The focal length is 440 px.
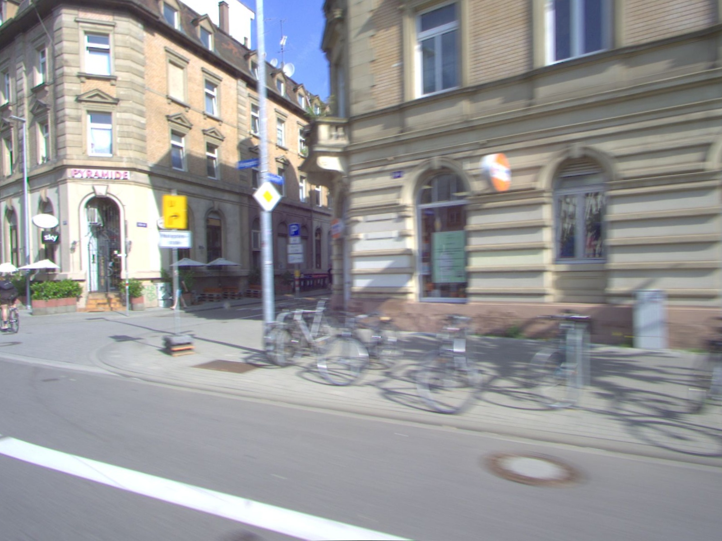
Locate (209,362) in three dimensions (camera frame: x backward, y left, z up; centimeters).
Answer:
(-777, 267, -155)

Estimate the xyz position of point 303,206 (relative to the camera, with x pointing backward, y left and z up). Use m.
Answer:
(-33.72, 4.34, 4.65)

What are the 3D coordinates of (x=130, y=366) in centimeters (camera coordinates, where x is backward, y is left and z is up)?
(-752, 392, -158)

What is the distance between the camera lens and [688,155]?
769 centimetres

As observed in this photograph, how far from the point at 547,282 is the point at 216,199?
20677 mm

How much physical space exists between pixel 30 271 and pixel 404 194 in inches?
784

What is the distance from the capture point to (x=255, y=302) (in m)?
24.2

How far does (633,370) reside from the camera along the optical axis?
6482 millimetres

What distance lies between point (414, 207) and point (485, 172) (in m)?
2.68

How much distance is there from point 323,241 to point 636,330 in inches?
1190

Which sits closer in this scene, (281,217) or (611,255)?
(611,255)

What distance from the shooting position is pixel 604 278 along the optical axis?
8.62 metres

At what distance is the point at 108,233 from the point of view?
21.6 meters

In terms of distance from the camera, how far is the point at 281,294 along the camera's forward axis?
29037 mm

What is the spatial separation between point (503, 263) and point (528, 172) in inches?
73.3

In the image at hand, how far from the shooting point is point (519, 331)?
9.12 m

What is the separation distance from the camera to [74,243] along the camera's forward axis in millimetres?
19644

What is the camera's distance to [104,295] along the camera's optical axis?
20330 millimetres

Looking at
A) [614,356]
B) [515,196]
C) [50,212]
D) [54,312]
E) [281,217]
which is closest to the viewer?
[614,356]

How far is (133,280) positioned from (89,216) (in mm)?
3705

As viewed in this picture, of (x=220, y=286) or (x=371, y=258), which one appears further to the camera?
(x=220, y=286)

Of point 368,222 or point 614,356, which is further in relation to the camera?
point 368,222

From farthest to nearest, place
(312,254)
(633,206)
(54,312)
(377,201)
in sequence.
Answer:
1. (312,254)
2. (54,312)
3. (377,201)
4. (633,206)
